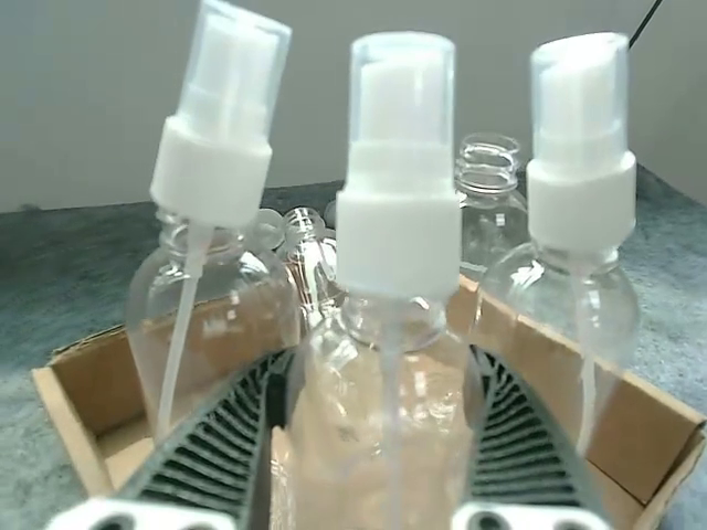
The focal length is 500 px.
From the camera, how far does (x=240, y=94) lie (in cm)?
8.6

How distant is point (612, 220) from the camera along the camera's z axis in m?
0.106

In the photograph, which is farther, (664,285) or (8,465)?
(664,285)

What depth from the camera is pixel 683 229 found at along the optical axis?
1.200 feet

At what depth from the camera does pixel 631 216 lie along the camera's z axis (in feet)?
0.358

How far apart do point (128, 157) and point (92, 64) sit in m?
0.060

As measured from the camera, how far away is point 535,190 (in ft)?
0.364

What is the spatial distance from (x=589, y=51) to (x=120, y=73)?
0.302 m

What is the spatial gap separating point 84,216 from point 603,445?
32.2cm

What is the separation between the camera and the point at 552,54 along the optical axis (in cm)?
9.8

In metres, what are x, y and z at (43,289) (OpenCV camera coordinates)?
(-0.168, 0.013, 0.261)

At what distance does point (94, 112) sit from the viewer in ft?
1.040

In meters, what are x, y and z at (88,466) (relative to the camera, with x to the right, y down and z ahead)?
(-0.074, 0.054, 0.134)

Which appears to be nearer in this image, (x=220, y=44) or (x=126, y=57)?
(x=220, y=44)

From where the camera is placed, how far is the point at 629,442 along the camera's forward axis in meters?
0.174

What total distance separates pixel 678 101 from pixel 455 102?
0.233 m

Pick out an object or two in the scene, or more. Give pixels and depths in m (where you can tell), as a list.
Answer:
- cardboard box (70, 403): 0.162 m
- bare-necked bottle (488, 203)

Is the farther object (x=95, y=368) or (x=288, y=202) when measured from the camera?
(x=288, y=202)
